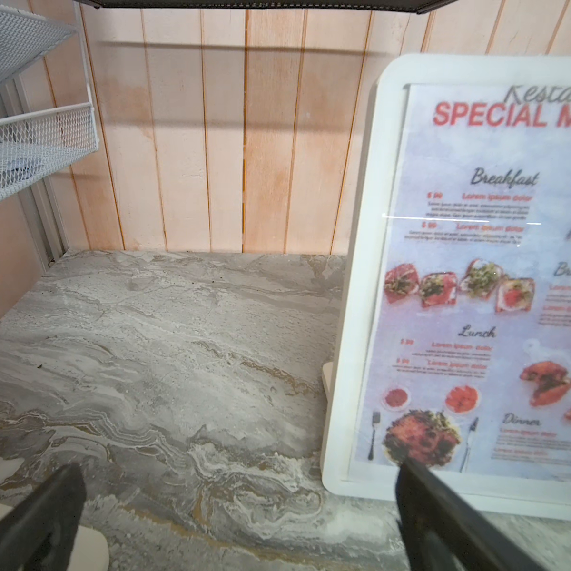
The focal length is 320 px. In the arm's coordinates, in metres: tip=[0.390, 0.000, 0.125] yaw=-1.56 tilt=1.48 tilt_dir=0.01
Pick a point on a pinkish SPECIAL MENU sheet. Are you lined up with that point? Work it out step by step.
Pinkish SPECIAL MENU sheet: pixel (506, 296)
Spot straight below the gripper: below the image
Offset right in the image ~ 0.127 m
Offset up in the image ~ 0.074 m
Image right, in the arm's axes = (cos(yaw), sin(yaw)) = (cos(-1.56), sin(-1.56)) = (0.011, -1.000)
Image up, in the arm's axes = (-sin(yaw), cos(yaw)) = (1.000, 0.011)
Move = offset right * image right + offset up * image up = 0.127 * (0.011, -1.000) + 0.074 * (1.000, 0.011) = (0.075, -0.126) m
New position = tip + move = (0.390, 0.000) + (0.075, -0.126) = (0.465, -0.126) m
Distance to move = sqrt(0.075**2 + (-0.126)**2) = 0.147 m
Lined up (within 0.02 m)? 0.147 >= 0.02, so no
